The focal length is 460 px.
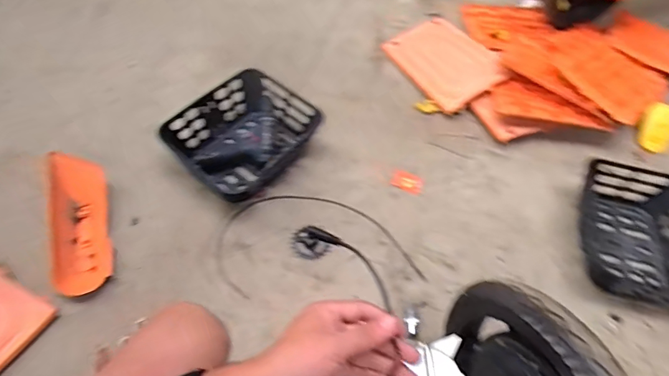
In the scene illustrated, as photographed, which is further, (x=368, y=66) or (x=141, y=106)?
(x=368, y=66)

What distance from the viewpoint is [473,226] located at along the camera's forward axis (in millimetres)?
1086

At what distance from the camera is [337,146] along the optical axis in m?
1.168

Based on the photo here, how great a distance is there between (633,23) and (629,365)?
1.112 metres

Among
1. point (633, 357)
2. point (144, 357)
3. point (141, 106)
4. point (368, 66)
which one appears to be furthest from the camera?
point (368, 66)

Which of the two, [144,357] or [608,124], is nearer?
[144,357]

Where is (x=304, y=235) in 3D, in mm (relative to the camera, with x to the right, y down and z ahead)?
(-66, 105, 1015)

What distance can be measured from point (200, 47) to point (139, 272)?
75.4cm

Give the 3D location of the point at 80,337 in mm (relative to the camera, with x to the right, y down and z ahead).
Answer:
(-500, 295, 897)

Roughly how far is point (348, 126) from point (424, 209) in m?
0.300

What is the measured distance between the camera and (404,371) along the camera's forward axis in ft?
1.305

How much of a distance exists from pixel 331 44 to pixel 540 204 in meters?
0.749

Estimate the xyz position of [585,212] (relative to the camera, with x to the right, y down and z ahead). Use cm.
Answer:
(61.7, 6.1, 112.3)

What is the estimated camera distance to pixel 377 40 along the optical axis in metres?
1.421

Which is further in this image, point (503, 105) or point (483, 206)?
point (503, 105)

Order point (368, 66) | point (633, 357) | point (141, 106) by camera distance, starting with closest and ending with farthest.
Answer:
1. point (633, 357)
2. point (141, 106)
3. point (368, 66)

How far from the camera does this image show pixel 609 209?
113.4cm

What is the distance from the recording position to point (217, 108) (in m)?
1.144

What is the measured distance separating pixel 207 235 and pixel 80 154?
0.398m

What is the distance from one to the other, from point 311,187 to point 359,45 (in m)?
0.538

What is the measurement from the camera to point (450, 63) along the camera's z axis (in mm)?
1366

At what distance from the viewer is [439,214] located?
1090 mm

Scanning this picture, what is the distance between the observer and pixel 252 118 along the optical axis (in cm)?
119.8
